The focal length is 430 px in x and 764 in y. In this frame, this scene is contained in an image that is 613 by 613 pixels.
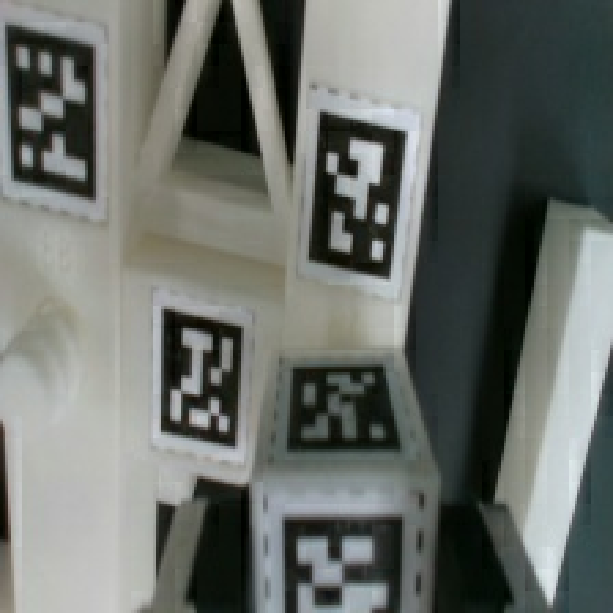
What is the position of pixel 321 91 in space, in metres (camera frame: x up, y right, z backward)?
(0.026, 0.002, -0.094)

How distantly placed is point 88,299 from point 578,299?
6.97 inches

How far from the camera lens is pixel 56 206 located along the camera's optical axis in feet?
0.33

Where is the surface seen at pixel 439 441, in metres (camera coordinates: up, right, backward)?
(-0.041, 0.066, -0.224)

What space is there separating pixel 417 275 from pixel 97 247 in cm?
14.5

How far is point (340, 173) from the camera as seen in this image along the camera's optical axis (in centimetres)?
9.7

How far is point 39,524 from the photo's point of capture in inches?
4.59

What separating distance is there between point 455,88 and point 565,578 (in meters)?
0.17

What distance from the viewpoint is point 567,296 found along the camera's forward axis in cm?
17.9

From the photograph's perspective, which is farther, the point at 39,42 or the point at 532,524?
the point at 532,524

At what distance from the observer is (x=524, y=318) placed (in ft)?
0.69

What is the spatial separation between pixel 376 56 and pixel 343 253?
2.5 cm

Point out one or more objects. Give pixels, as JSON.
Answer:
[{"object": "cube", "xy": [343, 452]}]

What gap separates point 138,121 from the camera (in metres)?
0.11

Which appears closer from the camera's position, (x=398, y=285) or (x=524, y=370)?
(x=398, y=285)

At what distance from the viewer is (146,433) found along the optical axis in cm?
11.2

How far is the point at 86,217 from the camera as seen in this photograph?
0.10m

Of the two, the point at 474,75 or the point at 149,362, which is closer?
the point at 149,362
